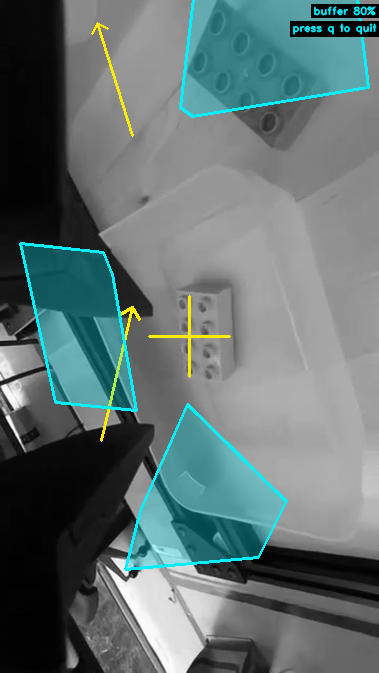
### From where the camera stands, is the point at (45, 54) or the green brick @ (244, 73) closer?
The point at (45, 54).

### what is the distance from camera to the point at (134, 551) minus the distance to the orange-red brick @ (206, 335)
218.6 cm.

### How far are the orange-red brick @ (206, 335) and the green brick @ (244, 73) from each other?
14.0 cm.

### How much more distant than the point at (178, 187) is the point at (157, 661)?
248.5 cm.

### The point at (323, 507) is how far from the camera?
18.4 cm.

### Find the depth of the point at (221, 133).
19.7 cm.

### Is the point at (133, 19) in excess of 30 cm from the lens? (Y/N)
N.

